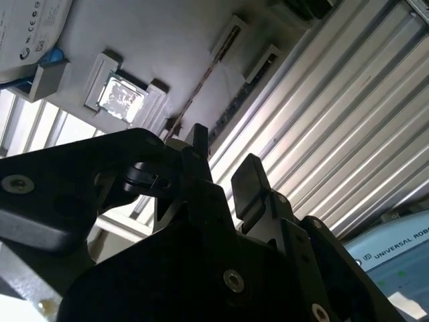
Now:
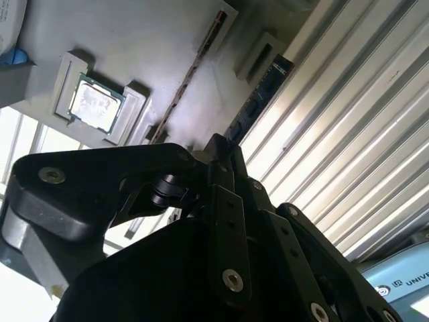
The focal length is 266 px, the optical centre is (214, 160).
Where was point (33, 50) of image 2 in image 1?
[69, 49]
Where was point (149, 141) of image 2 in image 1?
[168, 132]
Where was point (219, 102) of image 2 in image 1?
[227, 100]
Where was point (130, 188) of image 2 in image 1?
on the gripper
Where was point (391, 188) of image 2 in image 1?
[365, 176]
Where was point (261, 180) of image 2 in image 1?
hidden
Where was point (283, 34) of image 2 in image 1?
[283, 46]
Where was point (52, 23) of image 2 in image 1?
[88, 27]
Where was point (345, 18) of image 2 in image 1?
[333, 35]
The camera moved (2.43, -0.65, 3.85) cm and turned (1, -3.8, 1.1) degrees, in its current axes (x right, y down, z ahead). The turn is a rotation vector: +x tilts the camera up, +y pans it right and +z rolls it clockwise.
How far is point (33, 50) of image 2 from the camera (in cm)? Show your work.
Match in image 1: (69, 49)
Lens distortion: small
With the camera's turn undone = (69, 49) rotated by (-1, 3.8, -1.1) degrees = (90, 60)
Disparity in x = 90 - 33 = 57 px
Pixels from centre = 90 - 214 = -124 px
Depth = (focal length * move right - pixels from centre * move ahead) / disparity = (266 * 2.43 - (-124) * 3.85) / 57 = (646.38 - (-477.4)) / 57 = 1123.78 / 57 = 19.7 cm
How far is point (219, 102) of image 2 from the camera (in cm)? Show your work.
Match in image 1: (227, 100)
Lens distortion: small
With the camera's turn undone = (227, 100) rotated by (-1, 3.8, -1.1) degrees = (244, 104)
Disparity in x = 244 - 219 = 25 px
Pixels from centre = 244 - 214 = 30 px
Depth = (focal length * move right - pixels from centre * move ahead) / disparity = (266 * 2.43 - 30 * 3.85) / 25 = (646.38 - 115.5) / 25 = 530.88 / 25 = 21.2 cm
